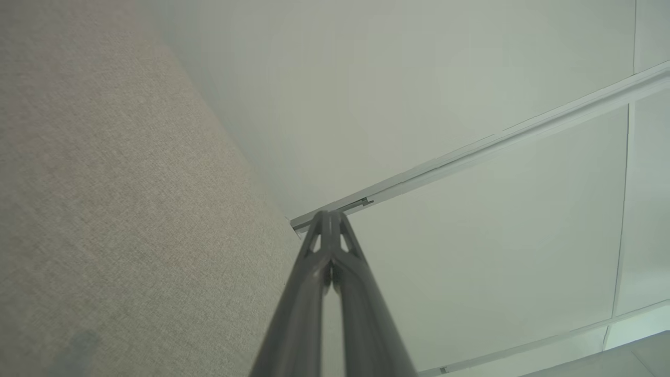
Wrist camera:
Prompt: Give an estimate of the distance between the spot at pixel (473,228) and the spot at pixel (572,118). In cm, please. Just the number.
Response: 40.3

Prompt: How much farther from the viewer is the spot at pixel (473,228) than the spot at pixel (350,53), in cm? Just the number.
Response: 24.0

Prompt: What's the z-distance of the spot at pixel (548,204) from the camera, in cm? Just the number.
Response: 80.5

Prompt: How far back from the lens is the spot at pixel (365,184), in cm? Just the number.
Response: 76.1

